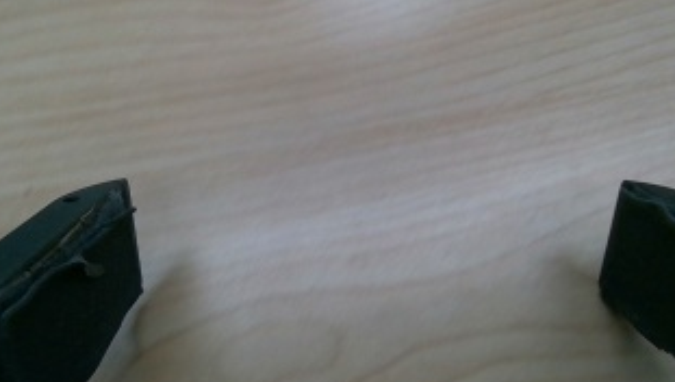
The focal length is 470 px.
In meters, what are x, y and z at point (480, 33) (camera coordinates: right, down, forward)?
(0.040, -0.044, 0.133)

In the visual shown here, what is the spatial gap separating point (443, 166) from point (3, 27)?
14.6 centimetres

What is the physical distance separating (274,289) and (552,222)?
0.219ft

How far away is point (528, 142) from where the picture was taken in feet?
0.39

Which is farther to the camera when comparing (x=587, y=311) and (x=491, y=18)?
(x=491, y=18)

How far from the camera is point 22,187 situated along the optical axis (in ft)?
0.41

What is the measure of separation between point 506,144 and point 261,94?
0.218ft

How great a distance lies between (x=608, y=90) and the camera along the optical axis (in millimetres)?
123

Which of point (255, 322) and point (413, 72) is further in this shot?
point (413, 72)

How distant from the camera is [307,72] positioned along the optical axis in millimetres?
133

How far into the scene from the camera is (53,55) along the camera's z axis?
141mm

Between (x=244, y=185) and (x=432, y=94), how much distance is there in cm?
5.5

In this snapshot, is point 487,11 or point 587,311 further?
point 487,11

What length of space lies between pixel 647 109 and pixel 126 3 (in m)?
0.15

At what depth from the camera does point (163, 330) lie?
0.11 meters

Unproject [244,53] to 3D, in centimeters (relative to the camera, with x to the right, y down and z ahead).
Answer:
(-2.7, -4.0, 13.5)

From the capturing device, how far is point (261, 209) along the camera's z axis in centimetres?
11.7

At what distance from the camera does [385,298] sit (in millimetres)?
107

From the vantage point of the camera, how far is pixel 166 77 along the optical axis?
0.446 ft

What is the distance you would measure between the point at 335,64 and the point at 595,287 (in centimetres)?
8.5

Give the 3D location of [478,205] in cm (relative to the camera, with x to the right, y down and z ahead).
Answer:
(3.3, 0.3, 11.3)
